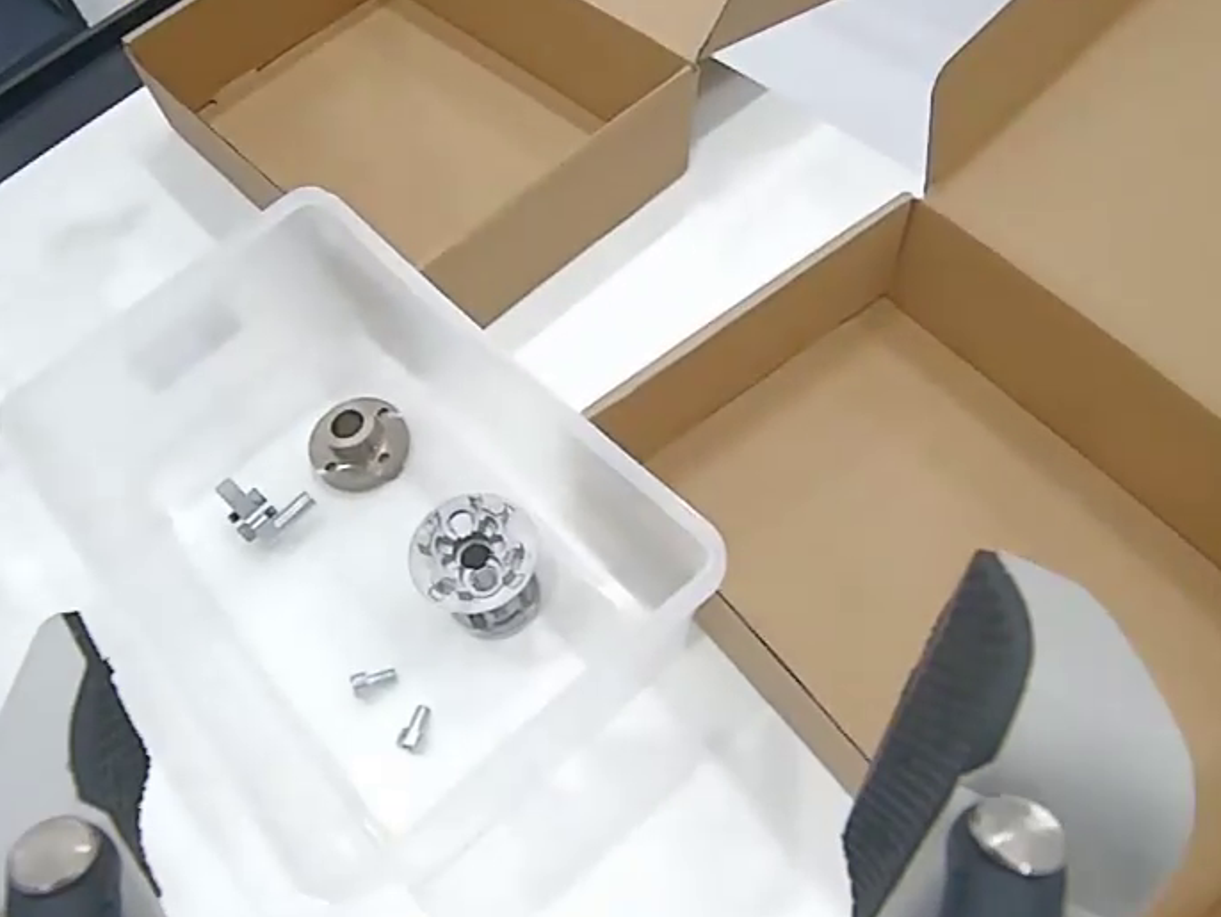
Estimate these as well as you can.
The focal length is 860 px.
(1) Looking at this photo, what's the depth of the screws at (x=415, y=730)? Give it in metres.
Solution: 0.399 m
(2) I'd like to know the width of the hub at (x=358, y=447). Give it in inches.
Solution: 2.2 in
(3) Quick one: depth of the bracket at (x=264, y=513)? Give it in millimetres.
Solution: 445 mm
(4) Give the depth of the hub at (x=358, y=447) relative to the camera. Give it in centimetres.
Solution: 44.8 cm
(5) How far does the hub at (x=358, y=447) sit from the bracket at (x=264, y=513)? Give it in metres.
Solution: 0.059 m
